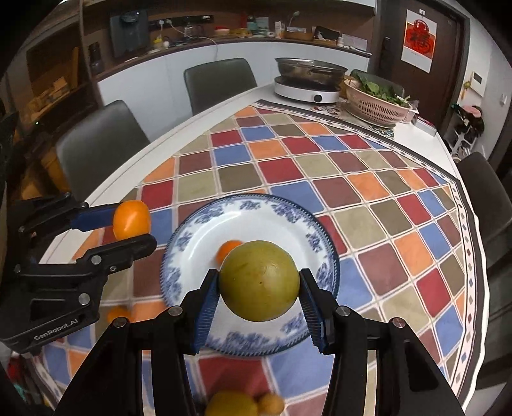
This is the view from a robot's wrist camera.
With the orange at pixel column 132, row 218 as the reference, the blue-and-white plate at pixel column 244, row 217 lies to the right in the picture.
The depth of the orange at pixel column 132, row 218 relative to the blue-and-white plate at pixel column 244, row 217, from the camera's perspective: closer.
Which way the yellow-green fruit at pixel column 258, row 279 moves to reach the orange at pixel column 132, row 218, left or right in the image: left.
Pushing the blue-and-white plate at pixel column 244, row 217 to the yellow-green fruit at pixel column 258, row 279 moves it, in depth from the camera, closer
